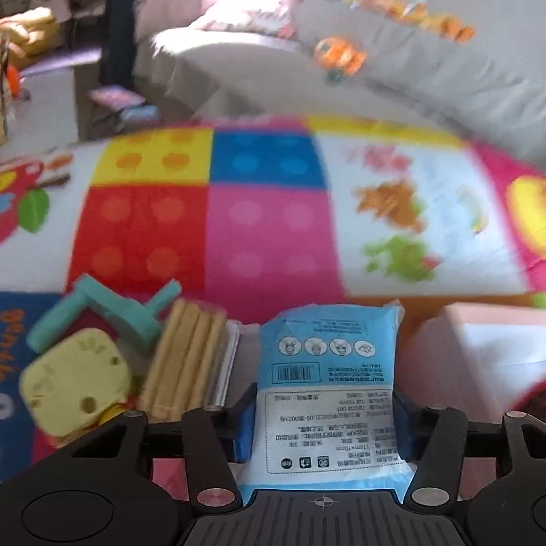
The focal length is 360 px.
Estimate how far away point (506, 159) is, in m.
0.42
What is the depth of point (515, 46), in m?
0.88
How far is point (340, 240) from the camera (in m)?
0.28
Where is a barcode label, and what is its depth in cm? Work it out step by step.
Location: (285, 374)
Edges: (272, 374), (320, 372)
Size in the image = sqrt((320 - 272)**2 + (374 - 372)**2) = 48 px
Actual size ~ 1.8 cm
Distance = focal length * actual size / size in the image = 360 * 1.8 / 48 = 13.5 cm
